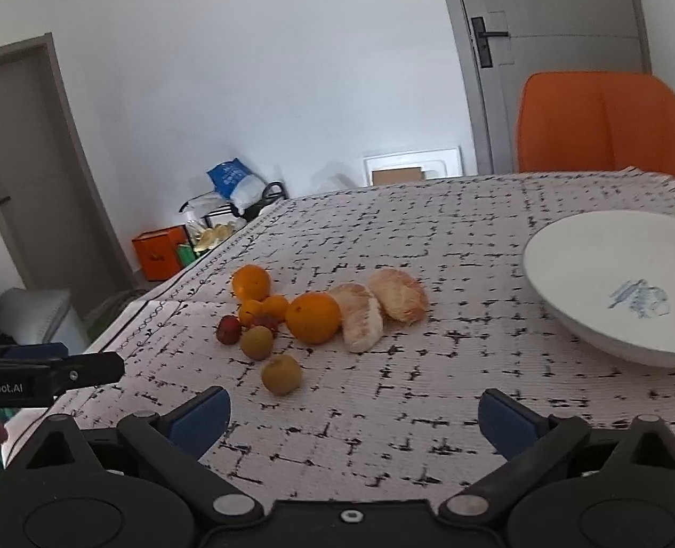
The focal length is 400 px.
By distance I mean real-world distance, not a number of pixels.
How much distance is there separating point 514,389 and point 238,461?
174 millimetres

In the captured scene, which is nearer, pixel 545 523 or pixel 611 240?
pixel 545 523

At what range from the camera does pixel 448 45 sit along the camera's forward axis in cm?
148.4

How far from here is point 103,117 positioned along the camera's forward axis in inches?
88.62

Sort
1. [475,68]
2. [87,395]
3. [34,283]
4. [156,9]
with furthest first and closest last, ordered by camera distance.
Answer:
[34,283]
[156,9]
[475,68]
[87,395]

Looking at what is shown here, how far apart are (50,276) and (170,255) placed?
872 millimetres

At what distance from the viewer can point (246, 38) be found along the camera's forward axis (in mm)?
1756

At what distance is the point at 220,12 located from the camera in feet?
5.613

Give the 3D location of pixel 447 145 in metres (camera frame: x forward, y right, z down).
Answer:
(1.715, 0.498, -0.593)

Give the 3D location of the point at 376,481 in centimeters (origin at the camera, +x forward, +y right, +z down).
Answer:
(18.6, 2.0, 10.8)

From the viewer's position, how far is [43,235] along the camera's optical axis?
6.811 ft

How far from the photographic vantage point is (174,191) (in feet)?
7.790

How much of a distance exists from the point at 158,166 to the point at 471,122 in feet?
6.136

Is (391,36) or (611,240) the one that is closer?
(611,240)

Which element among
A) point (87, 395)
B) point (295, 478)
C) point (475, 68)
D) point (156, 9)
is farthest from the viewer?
point (156, 9)

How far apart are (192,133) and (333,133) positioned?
2.868 ft

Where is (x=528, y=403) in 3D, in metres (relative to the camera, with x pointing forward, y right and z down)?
(0.202, 0.110, 0.074)

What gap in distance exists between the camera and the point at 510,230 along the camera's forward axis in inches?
15.55

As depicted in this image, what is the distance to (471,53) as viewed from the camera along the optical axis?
146.3 centimetres

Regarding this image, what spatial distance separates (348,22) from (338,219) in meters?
1.491

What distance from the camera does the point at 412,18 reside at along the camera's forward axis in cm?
147.4

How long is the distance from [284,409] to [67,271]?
2694 millimetres

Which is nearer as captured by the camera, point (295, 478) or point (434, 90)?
point (295, 478)
